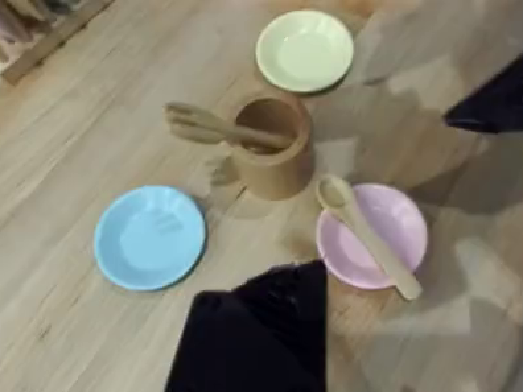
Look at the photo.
Q: Quick check: width of the light blue plate located at (149, 235), in centimeters? Leave out the unit.
A: 8.0
Q: Camera-to-pale yellow plate located at (307, 52) range, in centimeters? Leave out the unit.
A: 40.1
Q: Which is at less depth: the brown wooden cup or the wooden fork?
A: wooden fork
